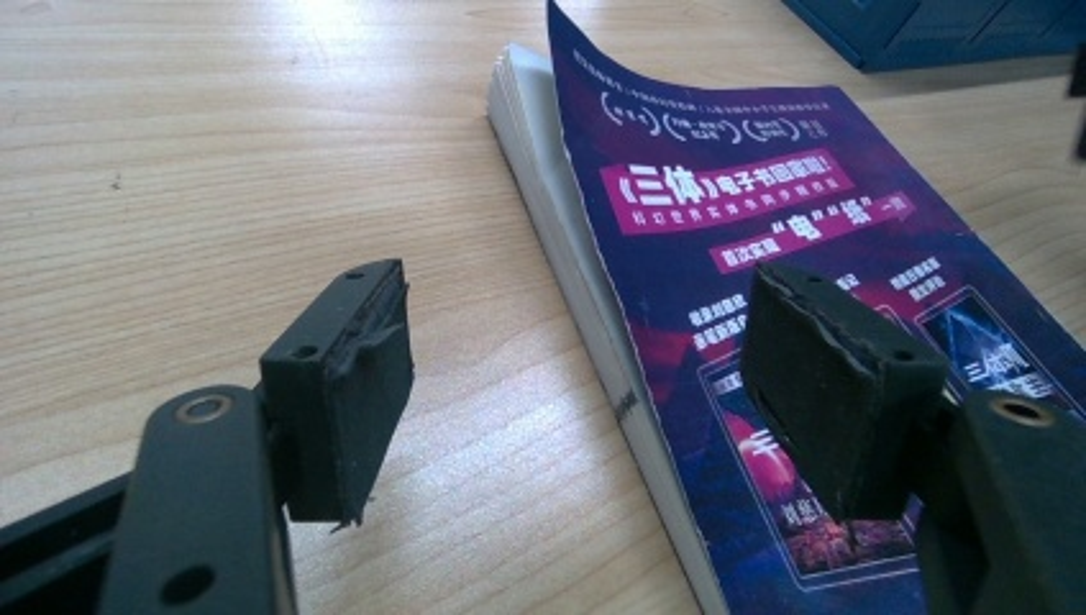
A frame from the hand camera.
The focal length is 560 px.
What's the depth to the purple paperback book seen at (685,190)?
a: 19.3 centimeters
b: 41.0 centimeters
a

